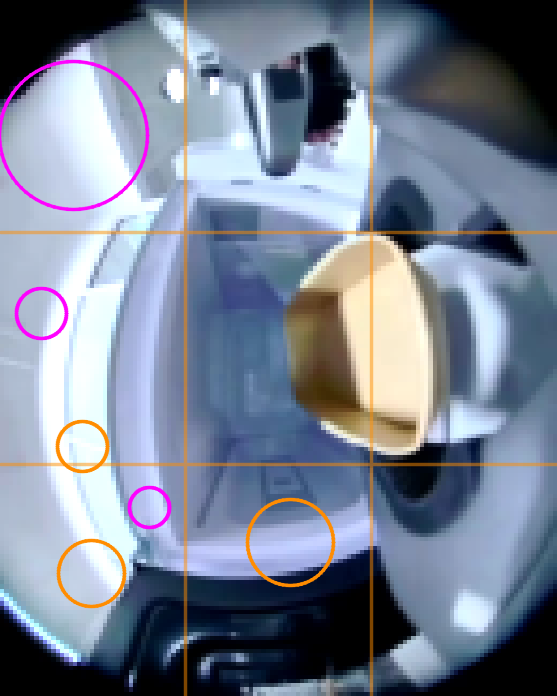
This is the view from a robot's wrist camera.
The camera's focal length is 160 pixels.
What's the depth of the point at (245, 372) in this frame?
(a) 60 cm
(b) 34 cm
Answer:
(b)
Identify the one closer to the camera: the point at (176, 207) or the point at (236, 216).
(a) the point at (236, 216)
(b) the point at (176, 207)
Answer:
(b)
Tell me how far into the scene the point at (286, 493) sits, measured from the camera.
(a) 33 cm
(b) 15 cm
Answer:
(b)
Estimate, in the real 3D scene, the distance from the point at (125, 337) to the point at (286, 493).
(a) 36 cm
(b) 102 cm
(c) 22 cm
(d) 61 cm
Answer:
(c)
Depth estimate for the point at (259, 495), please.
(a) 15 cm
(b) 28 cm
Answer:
(a)
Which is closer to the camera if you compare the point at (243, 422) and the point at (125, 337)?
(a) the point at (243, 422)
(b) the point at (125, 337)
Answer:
(b)
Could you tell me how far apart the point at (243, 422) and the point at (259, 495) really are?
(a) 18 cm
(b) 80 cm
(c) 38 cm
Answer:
(a)
